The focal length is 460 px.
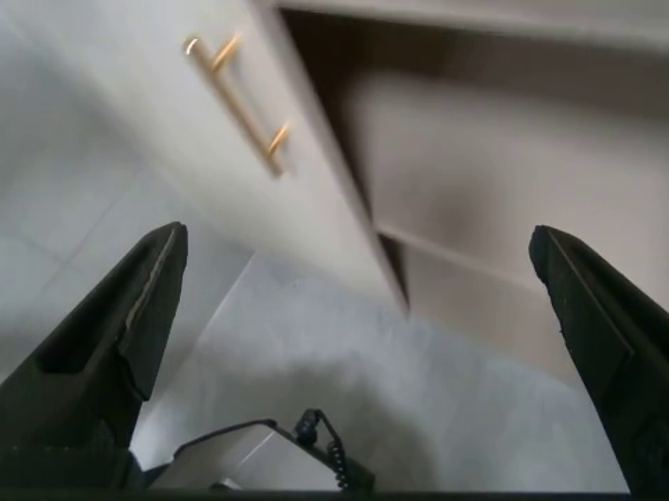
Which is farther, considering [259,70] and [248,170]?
[248,170]

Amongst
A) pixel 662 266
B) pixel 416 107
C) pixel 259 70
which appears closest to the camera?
pixel 259 70

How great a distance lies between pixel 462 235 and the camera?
0.497 metres

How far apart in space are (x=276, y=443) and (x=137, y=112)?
0.471m

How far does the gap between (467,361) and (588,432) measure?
20.9 cm

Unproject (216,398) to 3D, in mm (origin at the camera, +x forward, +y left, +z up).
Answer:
(926, 242, -304)

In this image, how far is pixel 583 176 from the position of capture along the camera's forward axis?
0.489 meters

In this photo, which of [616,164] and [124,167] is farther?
[124,167]

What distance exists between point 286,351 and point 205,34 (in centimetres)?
72.2

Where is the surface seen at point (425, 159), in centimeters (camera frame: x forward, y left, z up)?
(55.4, -11.1, 11.1)

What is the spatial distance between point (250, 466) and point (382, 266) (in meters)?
0.345

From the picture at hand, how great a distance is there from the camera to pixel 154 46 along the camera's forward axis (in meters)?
0.339

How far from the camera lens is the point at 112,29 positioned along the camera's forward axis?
352 millimetres

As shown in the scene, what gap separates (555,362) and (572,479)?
19.9 centimetres

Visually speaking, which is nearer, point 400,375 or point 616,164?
point 616,164

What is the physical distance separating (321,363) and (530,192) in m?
0.541

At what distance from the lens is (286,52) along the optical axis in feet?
0.960

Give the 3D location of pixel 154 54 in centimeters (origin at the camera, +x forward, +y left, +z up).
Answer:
(35.4, 14.3, 15.5)

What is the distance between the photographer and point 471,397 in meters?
0.783

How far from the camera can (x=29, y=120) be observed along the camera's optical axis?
0.561 meters

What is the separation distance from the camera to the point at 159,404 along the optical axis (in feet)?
3.182

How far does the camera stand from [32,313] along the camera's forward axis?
2.228 ft

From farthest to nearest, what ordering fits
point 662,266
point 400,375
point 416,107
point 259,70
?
point 400,375 > point 416,107 > point 662,266 > point 259,70
